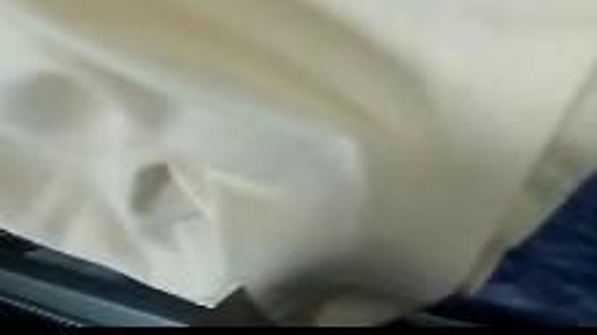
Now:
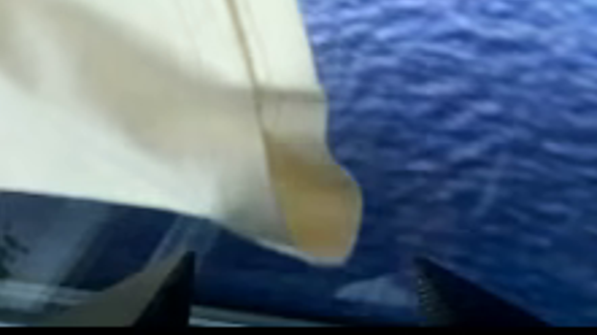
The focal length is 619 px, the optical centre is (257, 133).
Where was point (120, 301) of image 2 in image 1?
on the gripper
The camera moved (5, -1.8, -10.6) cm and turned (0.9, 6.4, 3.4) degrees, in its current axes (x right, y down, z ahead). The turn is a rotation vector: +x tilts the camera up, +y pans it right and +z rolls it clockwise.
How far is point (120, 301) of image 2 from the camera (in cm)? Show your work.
Same point in image 1: it moves with the camera, so can't triangulate
Depth by eye ≈ 15.3 cm
